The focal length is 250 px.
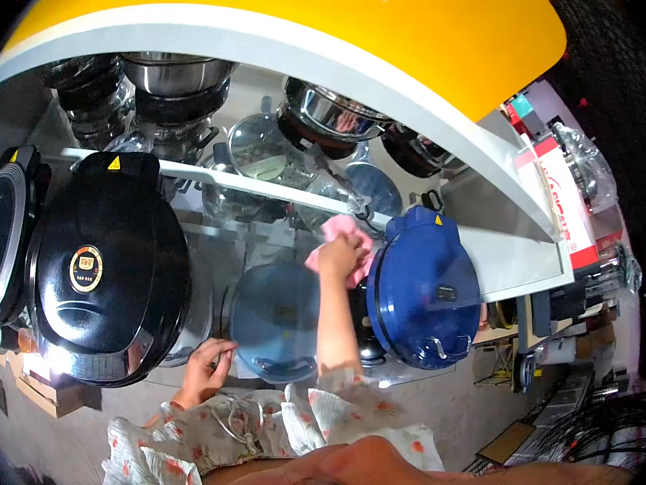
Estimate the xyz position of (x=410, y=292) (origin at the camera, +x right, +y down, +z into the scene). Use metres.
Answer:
(0.185, 0.105, 0.495)

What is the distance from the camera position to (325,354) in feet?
1.306

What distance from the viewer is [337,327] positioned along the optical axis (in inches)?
16.23

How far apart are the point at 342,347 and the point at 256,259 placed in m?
0.688

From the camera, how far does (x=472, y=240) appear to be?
0.700 meters

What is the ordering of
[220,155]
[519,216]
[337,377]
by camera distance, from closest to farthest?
1. [337,377]
2. [519,216]
3. [220,155]

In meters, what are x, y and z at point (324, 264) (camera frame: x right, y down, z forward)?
(0.003, 0.041, 0.467)

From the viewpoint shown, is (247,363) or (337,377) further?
(247,363)

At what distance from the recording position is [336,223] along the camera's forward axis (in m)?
0.564

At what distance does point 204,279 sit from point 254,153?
0.460 meters

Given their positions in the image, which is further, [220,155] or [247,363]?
[220,155]

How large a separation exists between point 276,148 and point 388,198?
1.676ft

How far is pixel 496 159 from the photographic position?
23.8cm

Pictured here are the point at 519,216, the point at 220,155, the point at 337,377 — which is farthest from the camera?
the point at 220,155

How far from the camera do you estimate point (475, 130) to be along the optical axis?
22.3 centimetres

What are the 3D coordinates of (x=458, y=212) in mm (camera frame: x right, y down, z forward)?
(500, -117, 823)

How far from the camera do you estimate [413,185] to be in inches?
48.70

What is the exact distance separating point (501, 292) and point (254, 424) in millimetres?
711

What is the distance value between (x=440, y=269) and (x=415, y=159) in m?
0.398

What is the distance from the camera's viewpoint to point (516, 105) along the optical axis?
2440 millimetres

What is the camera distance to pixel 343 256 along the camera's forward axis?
18.69 inches

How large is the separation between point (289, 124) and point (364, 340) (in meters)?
1.051
